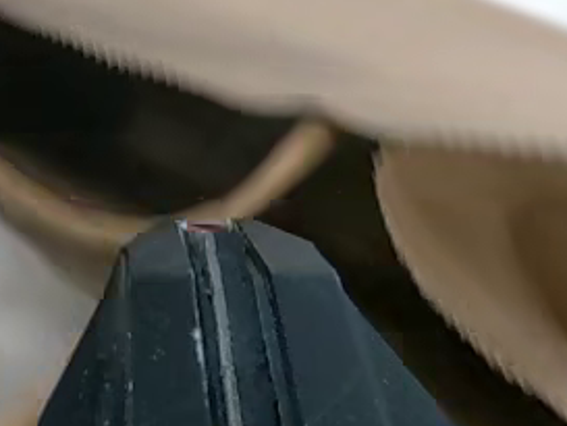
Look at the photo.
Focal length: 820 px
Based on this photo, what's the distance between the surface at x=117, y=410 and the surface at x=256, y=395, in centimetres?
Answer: 1.1 cm
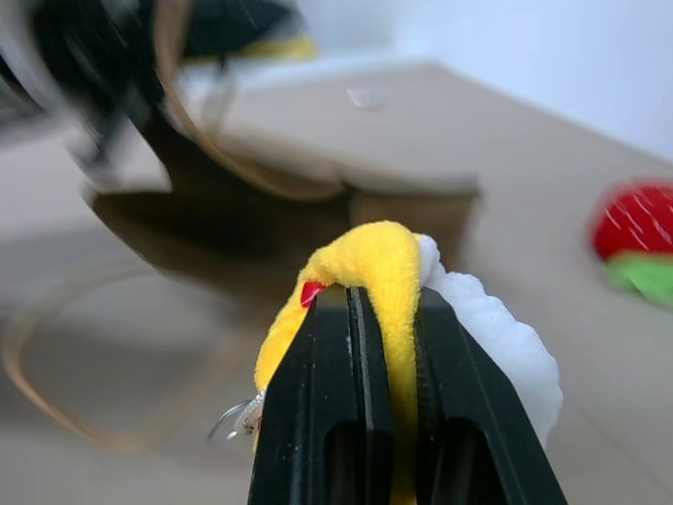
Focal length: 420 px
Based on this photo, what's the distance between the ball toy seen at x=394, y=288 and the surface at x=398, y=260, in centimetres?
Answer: 0.6 cm
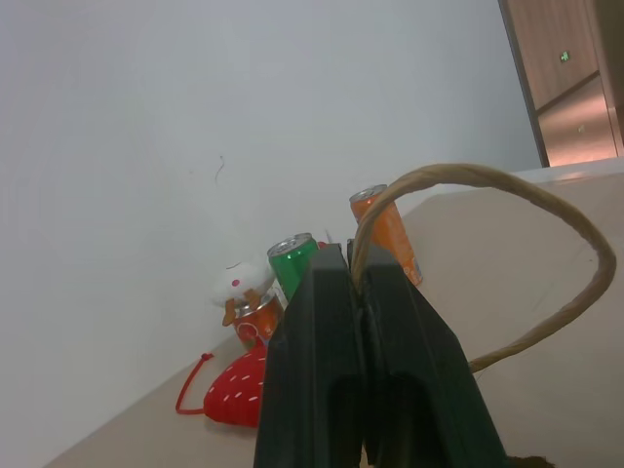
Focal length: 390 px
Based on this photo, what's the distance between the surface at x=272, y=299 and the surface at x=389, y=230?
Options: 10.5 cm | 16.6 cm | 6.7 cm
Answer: 16.6 cm
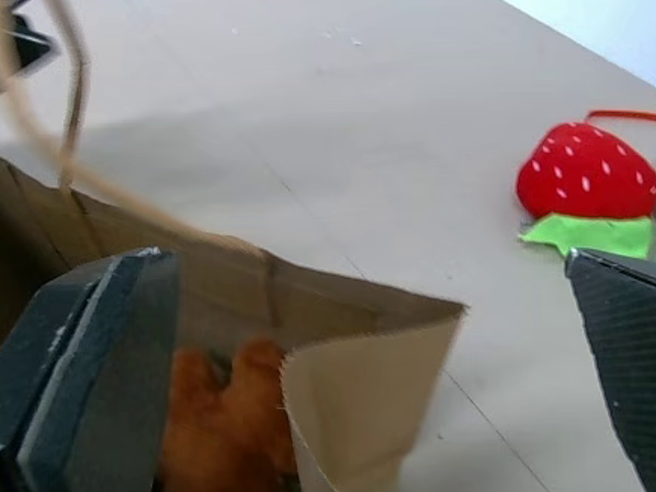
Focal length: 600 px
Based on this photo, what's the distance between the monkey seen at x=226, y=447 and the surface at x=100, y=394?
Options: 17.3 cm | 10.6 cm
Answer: 17.3 cm
